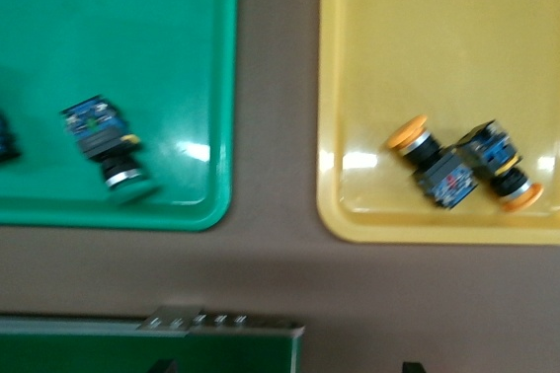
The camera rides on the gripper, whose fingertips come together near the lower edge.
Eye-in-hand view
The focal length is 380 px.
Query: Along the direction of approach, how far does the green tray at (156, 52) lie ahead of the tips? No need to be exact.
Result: 0.18 meters
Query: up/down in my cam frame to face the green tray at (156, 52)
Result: up
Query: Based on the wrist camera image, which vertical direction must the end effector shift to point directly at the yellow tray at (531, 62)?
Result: up
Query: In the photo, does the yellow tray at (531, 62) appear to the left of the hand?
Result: no
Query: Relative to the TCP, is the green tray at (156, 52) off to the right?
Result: no
